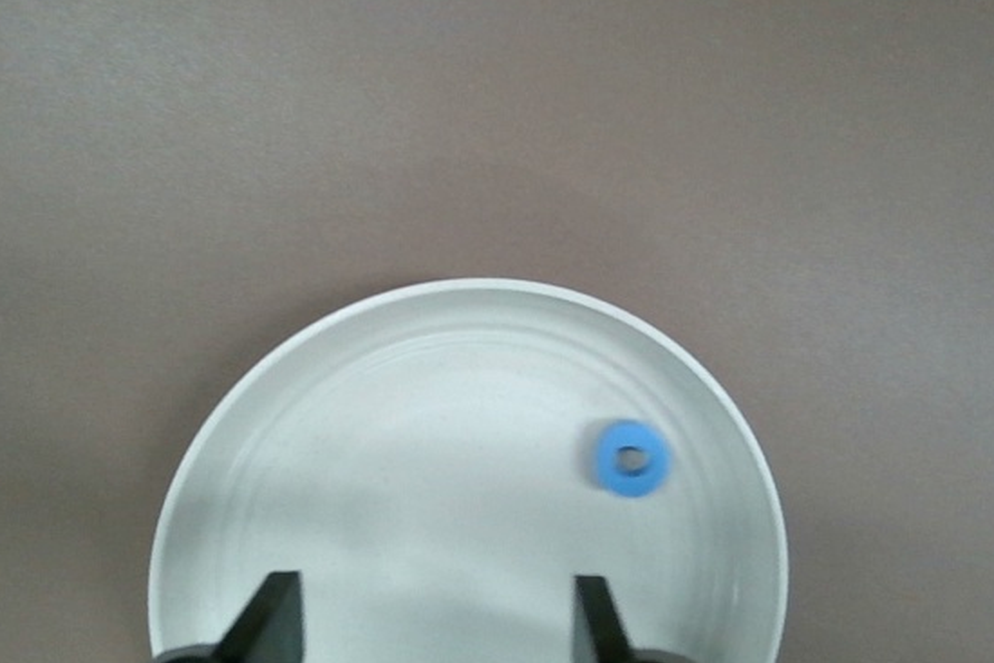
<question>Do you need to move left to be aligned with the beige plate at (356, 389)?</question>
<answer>Yes.</answer>
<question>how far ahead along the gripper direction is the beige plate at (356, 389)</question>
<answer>6.1 centimeters or so.</answer>
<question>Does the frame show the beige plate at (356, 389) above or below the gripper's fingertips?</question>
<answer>The beige plate at (356, 389) appears above the gripper's fingertips in the frame.</answer>
